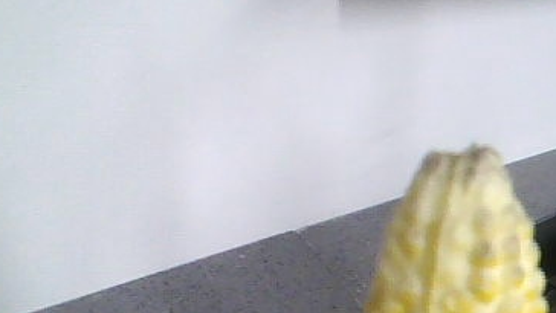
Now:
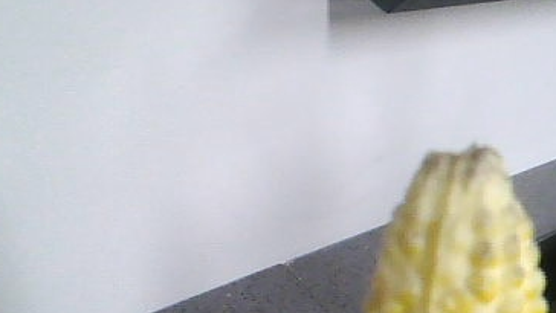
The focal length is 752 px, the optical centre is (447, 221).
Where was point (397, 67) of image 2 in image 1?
[406, 44]
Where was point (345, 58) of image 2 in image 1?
[356, 31]
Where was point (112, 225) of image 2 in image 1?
[133, 178]
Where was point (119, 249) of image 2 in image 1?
[140, 203]
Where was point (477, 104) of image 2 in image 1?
[483, 85]
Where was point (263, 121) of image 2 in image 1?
[276, 87]
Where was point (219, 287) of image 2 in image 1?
[232, 249]
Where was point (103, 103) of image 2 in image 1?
[128, 58]
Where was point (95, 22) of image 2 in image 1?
out of view
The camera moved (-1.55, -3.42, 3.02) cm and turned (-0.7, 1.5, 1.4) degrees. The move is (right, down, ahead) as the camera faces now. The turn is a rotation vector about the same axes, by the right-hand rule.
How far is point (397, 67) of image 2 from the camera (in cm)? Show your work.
In image 1: (406, 44)
Lens distortion: small
Without the rotation = (406, 44) rotated by (0.7, -1.5, -1.4) degrees = (382, 35)
Disparity in y = 35 - 67 = -32 px
Pixels from centre = 35 - 221 = -186 px
Depth = (focal length * move down - pixels from centre * move ahead) / disparity = (752 * (-3.42) - (-186) * 3.02) / (-32) = (-2571.84 - (-561.72)) / (-32) = -2010.12 / (-32) = 62.8 cm
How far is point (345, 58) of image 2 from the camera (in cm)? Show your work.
In image 1: (356, 31)
Lens distortion: small
Without the rotation = (356, 31) rotated by (0.7, -1.5, -1.4) degrees = (331, 23)
Disparity in y = 23 - 58 = -35 px
Pixels from centre = 23 - 221 = -198 px
Depth = (focal length * move down - pixels from centre * move ahead) / disparity = (752 * (-3.42) - (-198) * 3.02) / (-35) = (-2571.84 - (-597.96)) / (-35) = -1973.88 / (-35) = 56.4 cm
